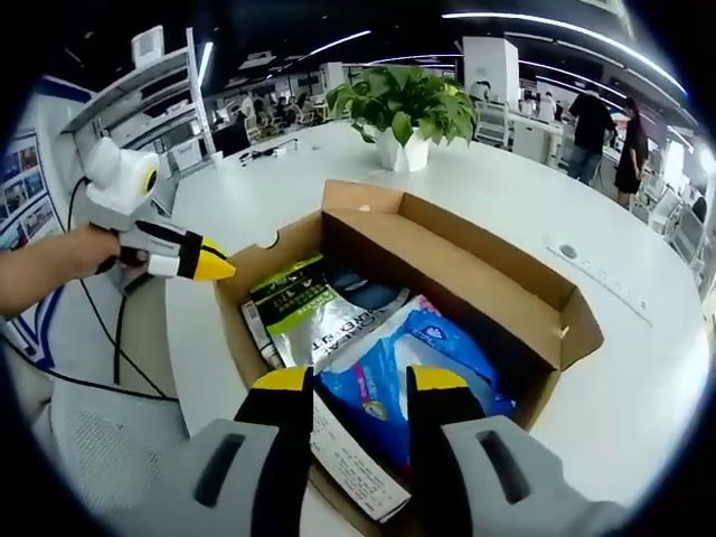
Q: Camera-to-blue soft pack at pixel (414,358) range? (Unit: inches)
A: Approximately 5.4 in
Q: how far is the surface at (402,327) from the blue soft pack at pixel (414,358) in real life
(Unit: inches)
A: Approximately 1.0 in
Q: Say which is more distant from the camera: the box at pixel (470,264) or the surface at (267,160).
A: The surface at (267,160)
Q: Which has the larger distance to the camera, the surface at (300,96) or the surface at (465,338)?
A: The surface at (300,96)
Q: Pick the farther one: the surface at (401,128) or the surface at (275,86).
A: The surface at (275,86)
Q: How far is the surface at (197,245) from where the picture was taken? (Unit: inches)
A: Approximately 8.0 in
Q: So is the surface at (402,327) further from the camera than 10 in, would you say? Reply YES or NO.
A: NO
